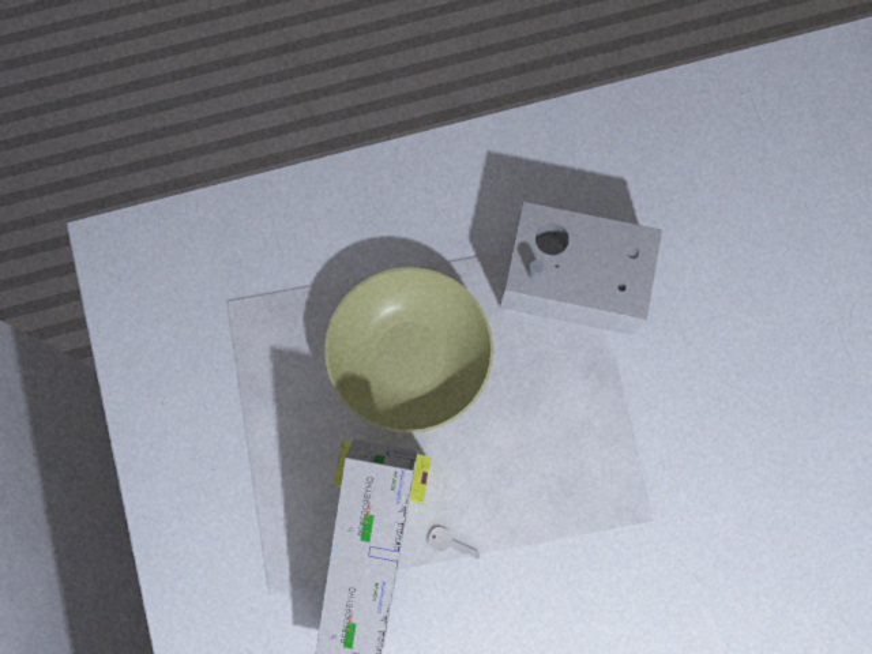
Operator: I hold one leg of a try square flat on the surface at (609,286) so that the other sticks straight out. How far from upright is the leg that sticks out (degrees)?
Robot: 0
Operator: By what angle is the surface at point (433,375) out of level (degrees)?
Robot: 1
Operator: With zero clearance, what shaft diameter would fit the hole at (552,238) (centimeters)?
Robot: 3
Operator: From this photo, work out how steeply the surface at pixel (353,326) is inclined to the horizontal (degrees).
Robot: 45
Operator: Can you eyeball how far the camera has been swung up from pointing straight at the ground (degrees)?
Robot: 13
